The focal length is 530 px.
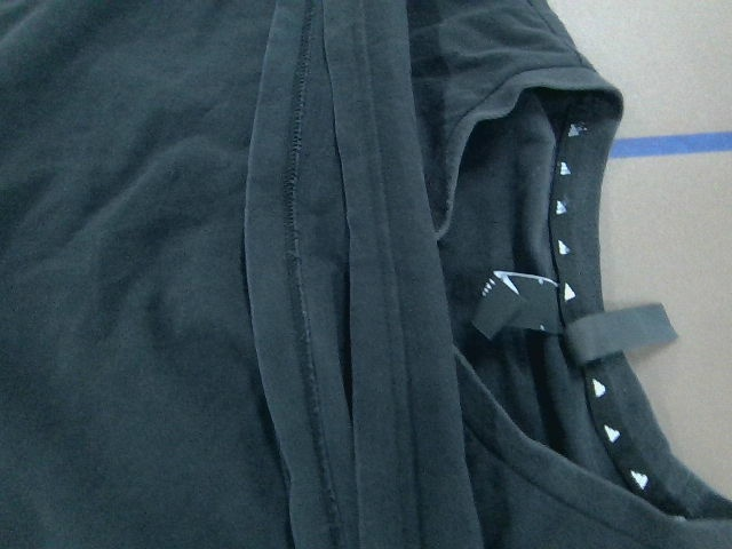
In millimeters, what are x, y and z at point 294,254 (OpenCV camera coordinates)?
(-32, -8, 230)

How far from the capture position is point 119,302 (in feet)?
0.757

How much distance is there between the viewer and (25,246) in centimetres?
23.9

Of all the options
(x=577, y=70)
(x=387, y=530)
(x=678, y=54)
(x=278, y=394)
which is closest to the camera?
(x=387, y=530)

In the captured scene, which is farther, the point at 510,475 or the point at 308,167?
the point at 308,167

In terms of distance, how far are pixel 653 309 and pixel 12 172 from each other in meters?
0.298

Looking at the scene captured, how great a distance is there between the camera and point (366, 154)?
241 millimetres

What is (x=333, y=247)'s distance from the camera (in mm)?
235

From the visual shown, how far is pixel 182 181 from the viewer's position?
247 mm

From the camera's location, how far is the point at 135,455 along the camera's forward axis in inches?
8.38

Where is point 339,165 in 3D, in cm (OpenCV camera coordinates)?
(-1.3, -5.1, 24.9)

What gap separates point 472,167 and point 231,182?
112mm

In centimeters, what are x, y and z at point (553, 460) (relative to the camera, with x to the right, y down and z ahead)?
(7.1, 7.2, 20.2)

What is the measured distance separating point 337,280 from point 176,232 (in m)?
0.078

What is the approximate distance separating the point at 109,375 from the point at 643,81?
0.934ft

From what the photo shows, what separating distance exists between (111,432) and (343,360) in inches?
3.90

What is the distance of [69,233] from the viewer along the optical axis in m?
0.241

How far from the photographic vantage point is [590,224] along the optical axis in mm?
236

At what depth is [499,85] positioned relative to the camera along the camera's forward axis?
9.61 inches

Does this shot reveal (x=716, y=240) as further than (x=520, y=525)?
Yes

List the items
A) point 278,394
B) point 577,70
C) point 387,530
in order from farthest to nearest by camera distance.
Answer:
point 577,70 > point 278,394 > point 387,530

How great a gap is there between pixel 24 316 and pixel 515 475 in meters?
0.216
